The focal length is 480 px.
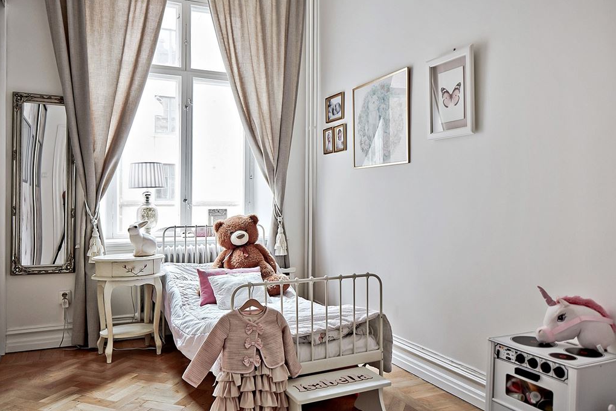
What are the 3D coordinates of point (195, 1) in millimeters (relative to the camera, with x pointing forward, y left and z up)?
(4367, 1034, 1880)

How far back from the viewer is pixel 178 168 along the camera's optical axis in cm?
433

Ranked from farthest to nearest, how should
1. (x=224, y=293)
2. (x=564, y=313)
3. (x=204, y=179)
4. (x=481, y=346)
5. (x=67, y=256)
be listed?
(x=204, y=179) > (x=67, y=256) > (x=224, y=293) > (x=481, y=346) > (x=564, y=313)

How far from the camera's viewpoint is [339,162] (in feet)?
13.7

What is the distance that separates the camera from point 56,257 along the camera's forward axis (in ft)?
12.2

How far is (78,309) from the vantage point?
3708 mm

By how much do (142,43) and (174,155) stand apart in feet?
3.21

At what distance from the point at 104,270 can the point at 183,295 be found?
0.62 m

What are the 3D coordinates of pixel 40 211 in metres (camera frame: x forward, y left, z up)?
(3.66, 2.07, -0.04)

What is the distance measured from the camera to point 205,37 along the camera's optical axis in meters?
4.46

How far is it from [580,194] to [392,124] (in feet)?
4.99

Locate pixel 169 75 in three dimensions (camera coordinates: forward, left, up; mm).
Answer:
(4286, 1254, 1171)

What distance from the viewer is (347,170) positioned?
4.06 m

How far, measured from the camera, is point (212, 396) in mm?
2805

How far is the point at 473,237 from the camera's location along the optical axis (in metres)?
2.73

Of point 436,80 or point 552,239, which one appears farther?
point 436,80

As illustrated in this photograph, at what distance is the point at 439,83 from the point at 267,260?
1907 mm

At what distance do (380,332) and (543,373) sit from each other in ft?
3.01

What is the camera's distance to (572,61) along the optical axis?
2.17 m

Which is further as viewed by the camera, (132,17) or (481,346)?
(132,17)

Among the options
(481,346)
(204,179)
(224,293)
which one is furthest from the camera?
(204,179)

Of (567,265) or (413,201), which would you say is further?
(413,201)

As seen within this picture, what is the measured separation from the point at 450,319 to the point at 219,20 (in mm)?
3143
